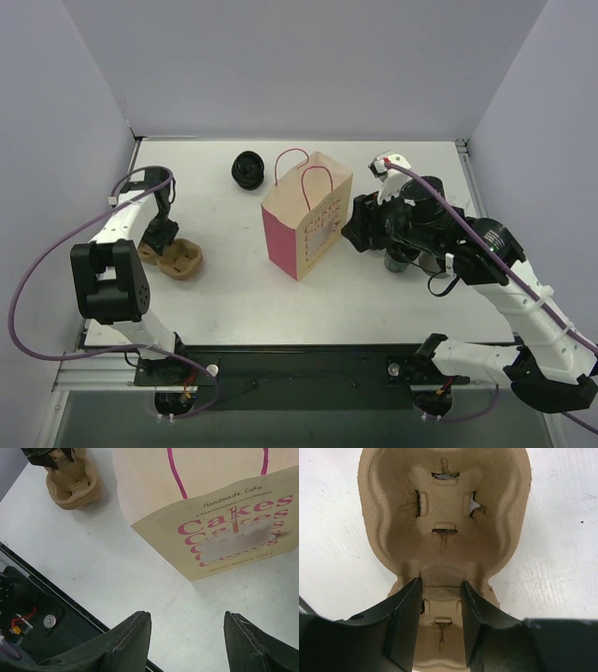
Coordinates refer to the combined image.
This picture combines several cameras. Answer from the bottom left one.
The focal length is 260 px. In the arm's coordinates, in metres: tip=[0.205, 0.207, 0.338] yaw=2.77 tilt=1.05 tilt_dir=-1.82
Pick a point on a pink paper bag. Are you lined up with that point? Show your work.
Pink paper bag: at (234, 501)
Going straight down, the gripper lands at: (223, 611)
Offset right in the image: about 0.030 m
Offset up in the image: about 0.107 m
Image right, in the arm's axes = (cos(yaw), sin(yaw)) = (cos(2.77), sin(2.77)) = (-0.932, 0.363)
Image up, in the arm's axes = (-sin(yaw), cos(yaw)) = (-0.363, -0.932)
Move = offset right * image right + offset up * image up = 0.030 * (-0.932, 0.363) + 0.107 * (-0.363, -0.932) = (-0.067, -0.089) m
Goal = tip + move = (0.205, 0.207) + (-0.067, -0.089) = (0.138, 0.118) m
Length of the move = sqrt((-0.067)^2 + (-0.089)^2) = 0.111 m
Lined up (within 0.02 m)? 0.111 >= 0.02, so no
